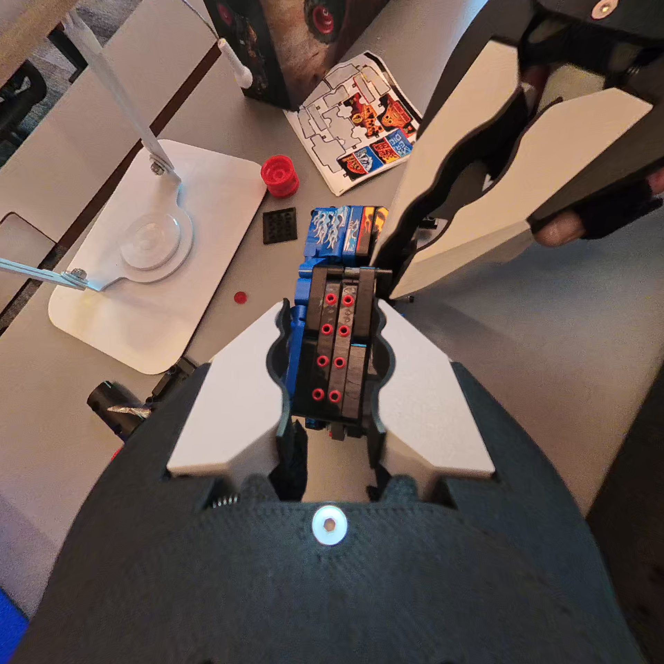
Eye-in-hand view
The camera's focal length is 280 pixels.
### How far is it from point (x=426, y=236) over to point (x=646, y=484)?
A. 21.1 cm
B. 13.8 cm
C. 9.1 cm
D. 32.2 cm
A. 21.1 cm

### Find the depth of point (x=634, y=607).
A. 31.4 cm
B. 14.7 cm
B. 14.7 cm

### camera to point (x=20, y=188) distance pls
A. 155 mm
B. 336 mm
B. 336 mm

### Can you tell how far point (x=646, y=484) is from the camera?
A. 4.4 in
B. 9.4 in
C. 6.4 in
C. 6.4 in

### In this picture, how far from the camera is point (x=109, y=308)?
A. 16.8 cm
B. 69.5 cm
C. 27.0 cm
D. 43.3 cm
C. 27.0 cm

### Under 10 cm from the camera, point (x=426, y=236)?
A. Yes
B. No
B. No

